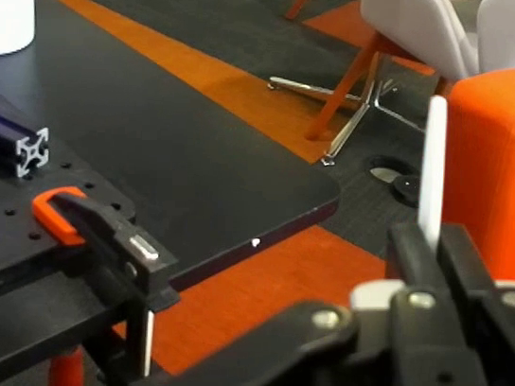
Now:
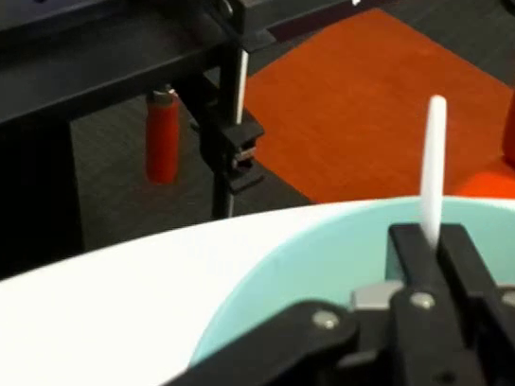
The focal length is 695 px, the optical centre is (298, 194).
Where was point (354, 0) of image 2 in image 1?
[254, 242]
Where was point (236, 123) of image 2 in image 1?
[143, 376]
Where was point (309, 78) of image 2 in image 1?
[213, 277]
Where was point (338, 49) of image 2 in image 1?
hidden
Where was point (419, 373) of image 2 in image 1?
on the gripper
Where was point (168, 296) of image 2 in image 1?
out of view
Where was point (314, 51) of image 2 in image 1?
hidden
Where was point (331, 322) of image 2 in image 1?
on the gripper
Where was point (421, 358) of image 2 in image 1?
on the gripper
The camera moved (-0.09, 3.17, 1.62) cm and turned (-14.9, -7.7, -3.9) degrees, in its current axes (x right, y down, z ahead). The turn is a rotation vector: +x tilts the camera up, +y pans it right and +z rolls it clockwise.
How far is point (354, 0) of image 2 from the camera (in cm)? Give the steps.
Same point in image 1: (254, 242)
Lens distortion: small
Without the rotation = (254, 242) rotated by (14.9, 7.7, 3.9) degrees = (351, 59)
Disparity in y = 59 - 0 = 59 px
Pixels from centre = 59 - 194 = -135 px
Depth = (focal length · move down - pixels from centre · move ahead) / disparity = (695 · 3.17 - (-135) · 1.62) / 59 = (2203.15 - (-218.7)) / 59 = 2421.85 / 59 = 41.0 cm
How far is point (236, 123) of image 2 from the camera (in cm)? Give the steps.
Same point in image 1: (143, 376)
Lens distortion: small
Without the rotation = (143, 376) rotated by (14.9, 7.7, 3.9) degrees = (237, 182)
Disparity in y = 182 - 123 = 59 px
Pixels from centre = 182 - 194 = -12 px
Depth = (focal length · move down - pixels from centre · move ahead) / disparity = (695 · 3.17 - (-12) · 1.62) / 59 = (2203.15 - (-19.44)) / 59 = 2222.59 / 59 = 37.7 cm
